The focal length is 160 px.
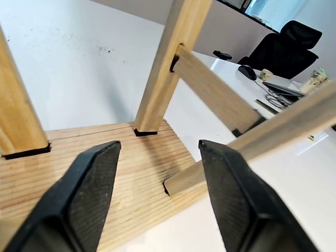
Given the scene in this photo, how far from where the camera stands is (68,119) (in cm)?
21.6

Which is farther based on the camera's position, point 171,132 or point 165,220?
point 171,132

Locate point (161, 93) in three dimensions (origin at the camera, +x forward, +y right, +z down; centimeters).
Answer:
(18.6, -0.5, -4.9)

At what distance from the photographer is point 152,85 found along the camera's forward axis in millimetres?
180

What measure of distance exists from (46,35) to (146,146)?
33.9cm

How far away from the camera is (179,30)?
146 mm

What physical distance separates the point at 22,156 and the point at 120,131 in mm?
103

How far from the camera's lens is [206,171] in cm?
9.3

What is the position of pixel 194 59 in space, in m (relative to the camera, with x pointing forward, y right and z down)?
(0.150, 0.027, -0.070)

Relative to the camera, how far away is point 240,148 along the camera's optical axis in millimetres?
116

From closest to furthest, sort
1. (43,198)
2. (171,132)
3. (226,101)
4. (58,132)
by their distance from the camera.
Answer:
(43,198)
(226,101)
(58,132)
(171,132)

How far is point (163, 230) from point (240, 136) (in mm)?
122

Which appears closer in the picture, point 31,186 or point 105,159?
point 105,159

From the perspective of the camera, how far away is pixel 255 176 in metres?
0.062

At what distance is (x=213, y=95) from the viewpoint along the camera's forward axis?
0.142 meters

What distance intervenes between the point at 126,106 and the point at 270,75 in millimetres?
771

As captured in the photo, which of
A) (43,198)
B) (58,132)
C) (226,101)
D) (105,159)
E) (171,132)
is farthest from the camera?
(171,132)

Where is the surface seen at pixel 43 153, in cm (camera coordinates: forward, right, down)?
(16.2, -12.5, 1.9)

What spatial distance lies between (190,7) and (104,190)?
15.6cm

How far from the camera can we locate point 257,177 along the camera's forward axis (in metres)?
0.062

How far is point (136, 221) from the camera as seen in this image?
154 millimetres

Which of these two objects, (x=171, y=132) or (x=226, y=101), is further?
(x=171, y=132)
